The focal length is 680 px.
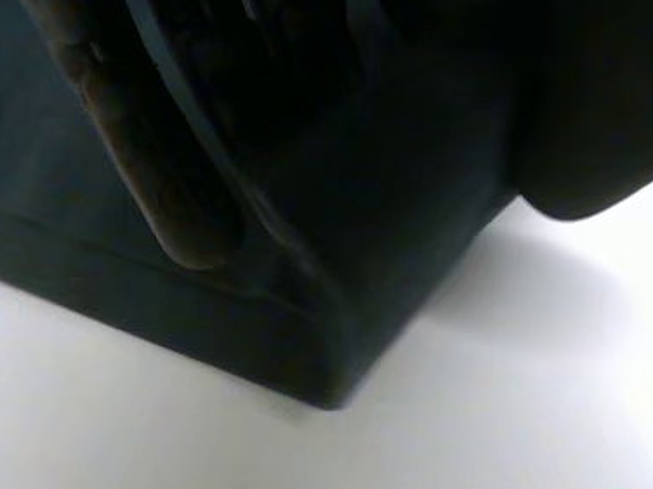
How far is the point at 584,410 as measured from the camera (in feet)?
0.771

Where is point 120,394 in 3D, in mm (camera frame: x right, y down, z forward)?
(-78, 57, 265)

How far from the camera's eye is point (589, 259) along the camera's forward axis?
9.92 inches

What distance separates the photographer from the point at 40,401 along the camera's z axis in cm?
26.9

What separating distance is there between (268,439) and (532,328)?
0.105 meters

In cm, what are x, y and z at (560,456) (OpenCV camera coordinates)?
(8.2, 7.5, 23.2)

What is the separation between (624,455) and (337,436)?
10.1 cm

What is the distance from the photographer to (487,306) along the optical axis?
9.95 inches

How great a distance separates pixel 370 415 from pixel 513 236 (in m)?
0.087

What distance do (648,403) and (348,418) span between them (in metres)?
0.108

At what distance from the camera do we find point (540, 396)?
0.784 ft

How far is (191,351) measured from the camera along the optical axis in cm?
26.4

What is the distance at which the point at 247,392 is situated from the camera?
258 mm

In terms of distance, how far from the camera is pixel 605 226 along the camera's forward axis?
0.833 ft

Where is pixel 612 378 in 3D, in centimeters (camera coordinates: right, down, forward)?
(10.3, 4.9, 23.7)

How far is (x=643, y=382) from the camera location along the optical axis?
235 millimetres

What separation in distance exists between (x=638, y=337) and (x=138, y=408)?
0.188m
